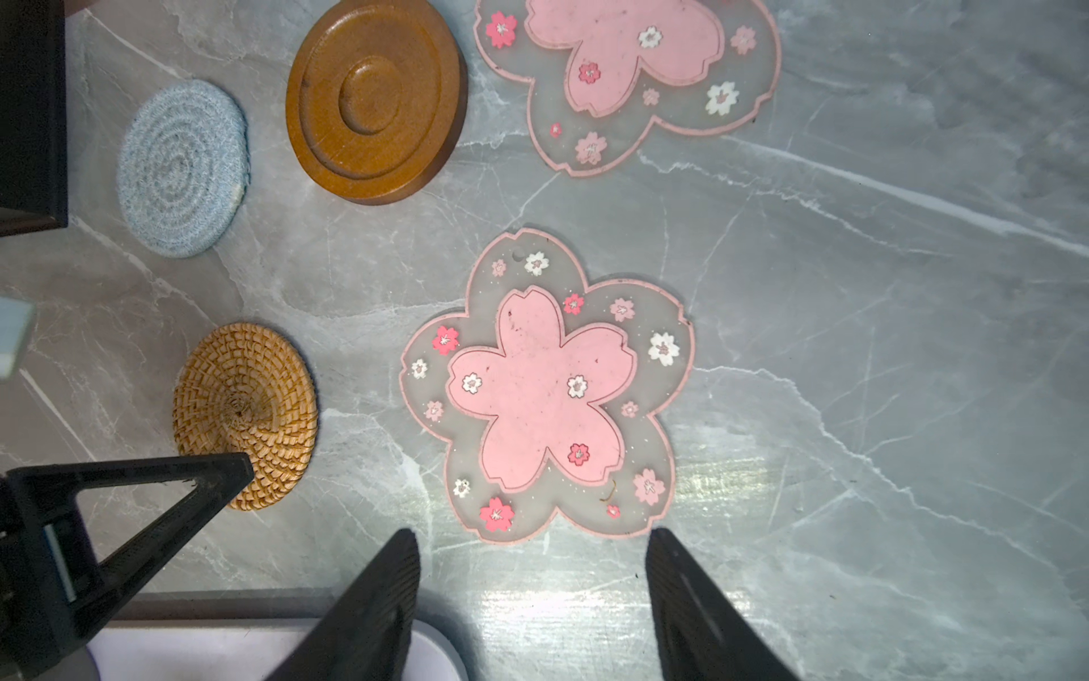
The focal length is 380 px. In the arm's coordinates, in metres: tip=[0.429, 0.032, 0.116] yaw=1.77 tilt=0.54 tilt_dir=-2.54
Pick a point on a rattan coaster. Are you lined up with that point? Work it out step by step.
Rattan coaster: at (244, 393)
Spot straight below the gripper: (580, 444)
Error right in the picture ≈ -0.210 m
Error up in the picture ≈ 0.017 m
Picture right, in the arm's axes = (cos(yaw), sin(yaw)) = (cos(1.77), sin(1.77)) = (-0.198, 0.980)
Picture up, in the arm's axes = (-sin(yaw), cos(yaw)) = (-0.980, -0.198)
Move = error right × picture right + error up × picture up = -0.210 × (-0.198, 0.980) + 0.017 × (-0.980, -0.198) = (0.025, -0.209) m
New position = tip + move = (0.429, 0.032) + (0.025, -0.209) = (0.454, -0.177) m
Distance to move = √(0.025² + (-0.209)²) = 0.210 m
Lined up (within 0.02 m)? 0.210 ≥ 0.02, so no
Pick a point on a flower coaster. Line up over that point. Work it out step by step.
Flower coaster: at (542, 377)
Spot straight below the gripper: (580, 444)
Error right in the picture ≈ -0.020 m
Error up in the picture ≈ 0.032 m
Picture right, in the arm's axes = (cos(yaw), sin(yaw)) = (cos(1.77), sin(1.77)) = (-0.198, 0.980)
Picture up, in the arm's axes = (-sin(yaw), cos(yaw)) = (-0.980, -0.198)
Move = error right × picture right + error up × picture up = -0.020 × (-0.198, 0.980) + 0.032 × (-0.980, -0.198) = (-0.027, -0.026) m
New position = tip + move = (0.429, 0.032) + (-0.027, -0.026) = (0.402, 0.006) m
Distance to move = √((-0.027)² + (-0.026)²) = 0.037 m
Lined up already (within 0.02 m)? 0.037 ≥ 0.02, so no
